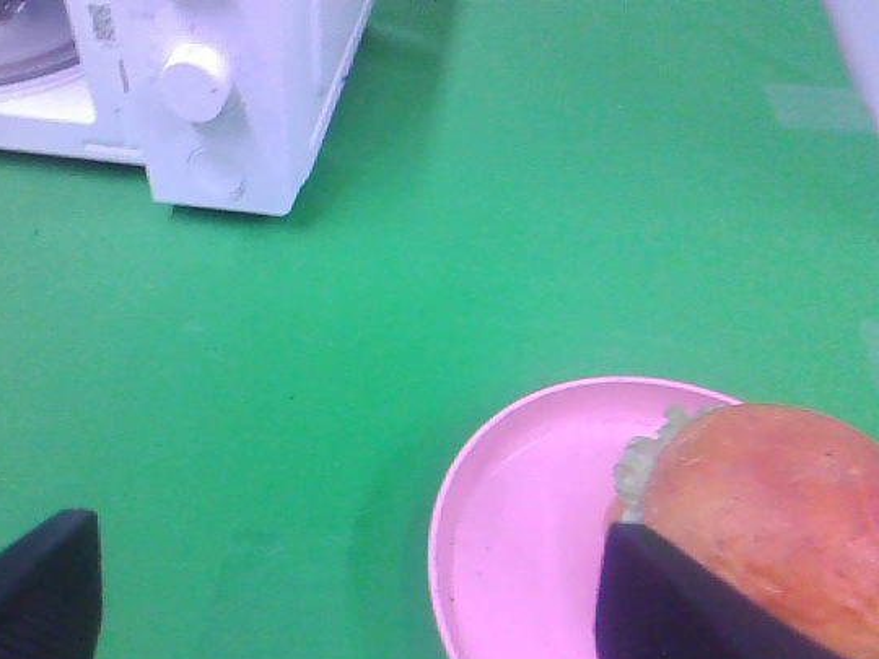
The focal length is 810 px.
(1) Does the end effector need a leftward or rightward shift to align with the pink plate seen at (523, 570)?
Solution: My answer: right.
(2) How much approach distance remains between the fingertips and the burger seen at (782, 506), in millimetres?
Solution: About 143 millimetres along the axis.
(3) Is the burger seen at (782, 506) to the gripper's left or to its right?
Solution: Hmm, right.
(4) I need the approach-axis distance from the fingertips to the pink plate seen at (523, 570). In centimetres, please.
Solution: That'd be 21 centimetres.
